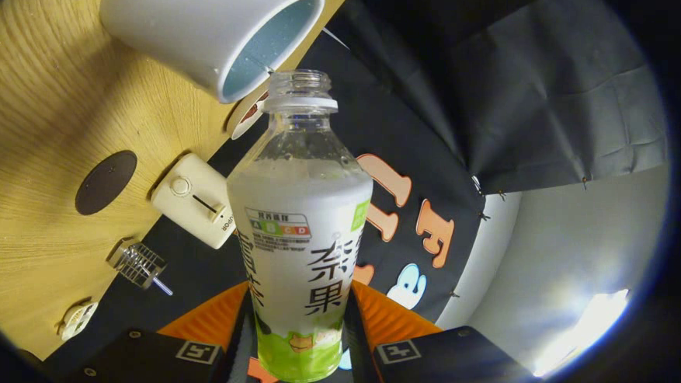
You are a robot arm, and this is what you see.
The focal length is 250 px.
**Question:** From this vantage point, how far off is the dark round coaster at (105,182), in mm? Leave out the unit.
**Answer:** 190

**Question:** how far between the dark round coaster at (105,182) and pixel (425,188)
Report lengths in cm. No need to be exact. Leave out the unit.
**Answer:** 114

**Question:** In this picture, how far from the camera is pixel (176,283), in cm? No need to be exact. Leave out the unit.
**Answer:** 53

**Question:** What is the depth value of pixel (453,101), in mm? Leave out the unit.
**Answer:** 994

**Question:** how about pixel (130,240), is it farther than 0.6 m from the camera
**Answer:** No

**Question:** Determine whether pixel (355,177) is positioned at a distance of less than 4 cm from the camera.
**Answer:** No

